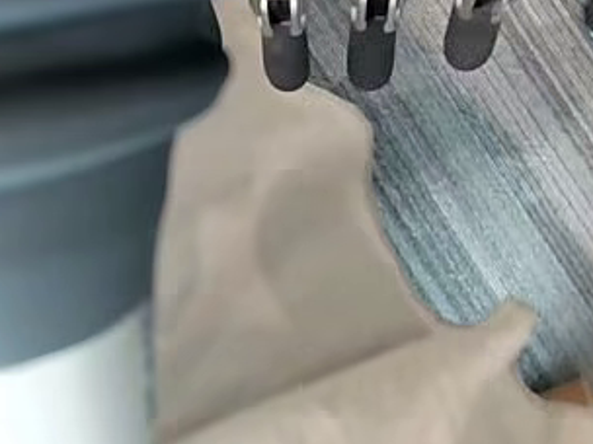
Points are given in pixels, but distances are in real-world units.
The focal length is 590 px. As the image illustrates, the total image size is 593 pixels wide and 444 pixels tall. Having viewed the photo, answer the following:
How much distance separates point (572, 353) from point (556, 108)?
0.761 feet

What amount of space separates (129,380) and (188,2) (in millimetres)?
46

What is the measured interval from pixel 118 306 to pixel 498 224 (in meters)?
0.538

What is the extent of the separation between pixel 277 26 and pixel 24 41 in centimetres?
11.5

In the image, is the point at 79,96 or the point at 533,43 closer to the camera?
the point at 79,96

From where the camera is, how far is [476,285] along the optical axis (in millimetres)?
578

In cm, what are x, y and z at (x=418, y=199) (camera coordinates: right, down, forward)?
(11.7, -2.2, 57.0)

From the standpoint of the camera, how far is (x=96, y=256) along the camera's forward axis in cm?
6.3

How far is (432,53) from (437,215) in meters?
0.154

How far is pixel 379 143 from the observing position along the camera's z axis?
1.850 ft

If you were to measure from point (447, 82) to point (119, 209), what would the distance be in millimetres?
524

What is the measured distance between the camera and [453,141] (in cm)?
55.4

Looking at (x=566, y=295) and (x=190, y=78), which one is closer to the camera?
(x=190, y=78)

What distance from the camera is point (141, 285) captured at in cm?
7.0

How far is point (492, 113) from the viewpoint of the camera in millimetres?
543

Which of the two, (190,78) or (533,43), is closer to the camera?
(190,78)

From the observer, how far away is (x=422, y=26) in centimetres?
53.6

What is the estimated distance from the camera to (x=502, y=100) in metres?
0.538

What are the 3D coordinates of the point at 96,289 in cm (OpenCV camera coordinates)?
(-2.2, 0.7, 6.5)

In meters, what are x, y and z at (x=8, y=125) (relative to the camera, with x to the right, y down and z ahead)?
(-0.025, -0.008, 0.051)

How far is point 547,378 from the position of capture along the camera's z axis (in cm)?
59.1
